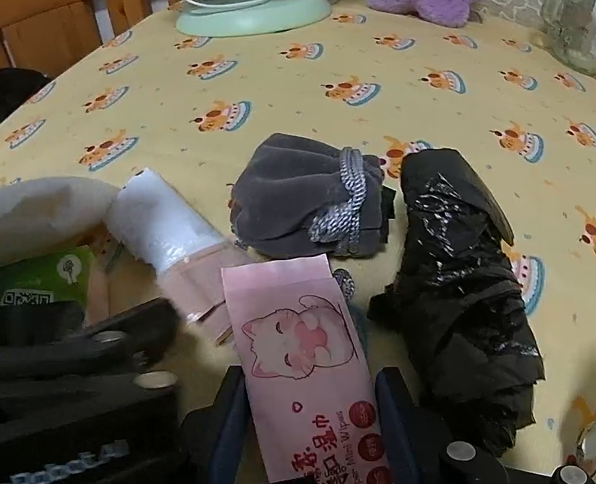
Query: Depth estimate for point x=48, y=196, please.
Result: Somewhere near 0.122m.
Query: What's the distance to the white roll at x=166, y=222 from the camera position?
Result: That's 0.149m.
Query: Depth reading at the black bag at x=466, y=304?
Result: 0.108m, roughly.
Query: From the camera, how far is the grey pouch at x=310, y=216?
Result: Somewhere near 0.128m.
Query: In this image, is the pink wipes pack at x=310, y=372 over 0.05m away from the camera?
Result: yes
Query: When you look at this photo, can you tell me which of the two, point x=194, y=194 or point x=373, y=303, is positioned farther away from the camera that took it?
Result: I'd go with point x=194, y=194.
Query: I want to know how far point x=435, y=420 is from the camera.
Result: 0.086m from the camera.
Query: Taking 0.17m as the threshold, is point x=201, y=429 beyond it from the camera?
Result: no
